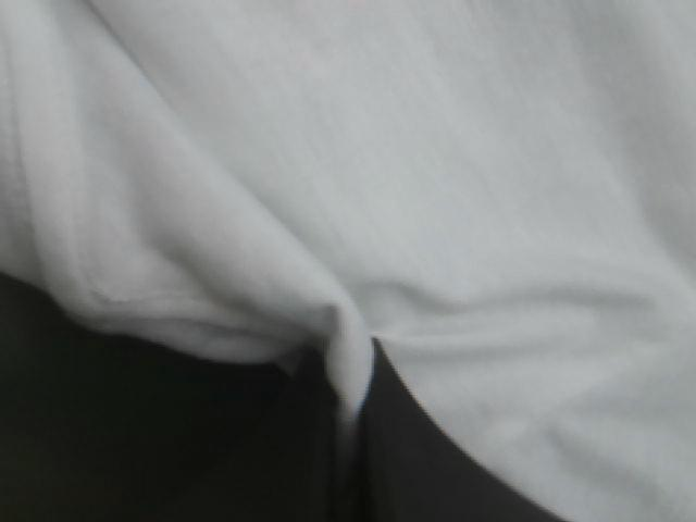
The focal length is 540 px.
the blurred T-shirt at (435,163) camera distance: 12.7 cm
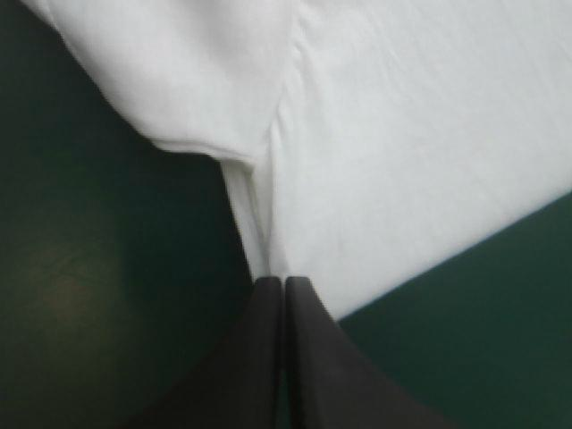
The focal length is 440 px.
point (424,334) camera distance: 15.4 cm
